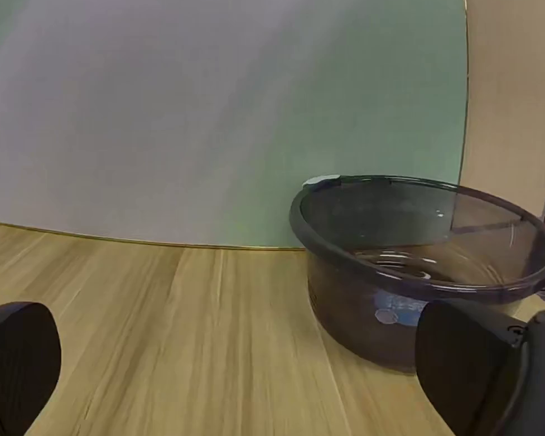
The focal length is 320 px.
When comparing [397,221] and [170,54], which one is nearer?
[170,54]

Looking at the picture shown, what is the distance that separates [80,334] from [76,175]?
0.326m

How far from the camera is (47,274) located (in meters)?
0.435

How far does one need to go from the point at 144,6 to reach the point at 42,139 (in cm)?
32.7

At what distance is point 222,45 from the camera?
471mm

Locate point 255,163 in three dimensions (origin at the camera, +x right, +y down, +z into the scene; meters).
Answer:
(-0.030, -0.096, 0.548)

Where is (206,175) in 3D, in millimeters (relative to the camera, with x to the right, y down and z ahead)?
(-117, -73, 549)

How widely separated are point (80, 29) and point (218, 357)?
1.904ft

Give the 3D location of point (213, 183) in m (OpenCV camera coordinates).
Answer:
(-0.105, -0.060, 0.555)

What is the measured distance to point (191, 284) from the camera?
48.5 centimetres

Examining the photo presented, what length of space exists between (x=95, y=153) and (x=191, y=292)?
1.021ft

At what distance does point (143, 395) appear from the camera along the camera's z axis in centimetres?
28.3

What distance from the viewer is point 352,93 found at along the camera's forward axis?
0.518 meters

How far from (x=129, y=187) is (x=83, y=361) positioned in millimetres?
334

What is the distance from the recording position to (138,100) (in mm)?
490

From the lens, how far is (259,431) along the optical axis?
10.42 inches

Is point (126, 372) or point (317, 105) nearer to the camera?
point (126, 372)

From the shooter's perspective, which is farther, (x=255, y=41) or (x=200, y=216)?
(x=200, y=216)

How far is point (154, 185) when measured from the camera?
1.794 ft

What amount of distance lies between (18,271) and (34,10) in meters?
0.500

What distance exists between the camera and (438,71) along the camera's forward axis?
1.681 ft
